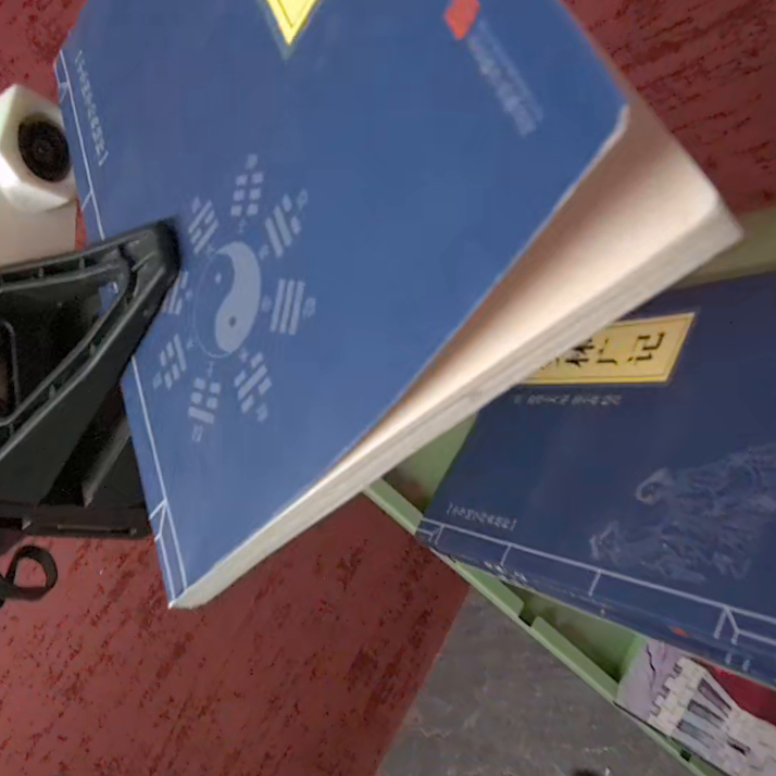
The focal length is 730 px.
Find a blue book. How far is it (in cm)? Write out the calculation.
Position in the image: (677, 484)
Endpoints: (613, 621), (758, 273)
Size in pixels = sqrt((758 - 613)^2 + (621 - 273)^2) = 377 px
Physical size: about 13.3 cm
Distance from the camera = focal length * physical size / size in pixels = 730 * 13.3 / 377 = 25.8 cm
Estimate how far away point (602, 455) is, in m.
0.29
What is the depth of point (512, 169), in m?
0.10
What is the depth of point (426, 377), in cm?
12.5
